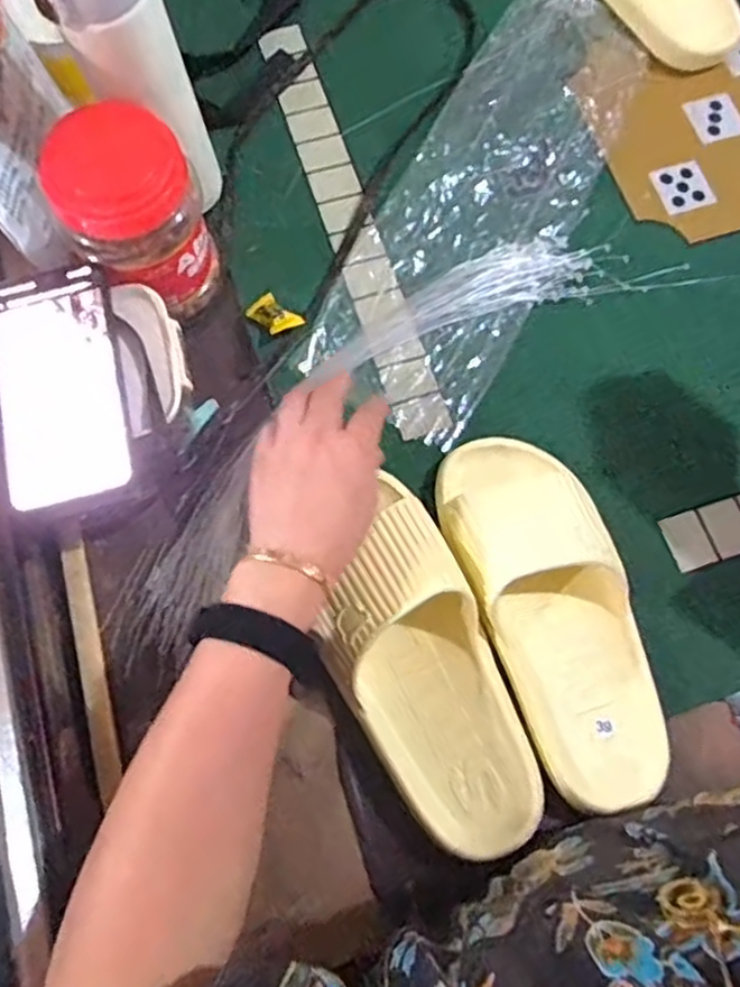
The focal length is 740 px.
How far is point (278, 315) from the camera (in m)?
0.55
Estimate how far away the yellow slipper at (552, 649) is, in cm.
47.7
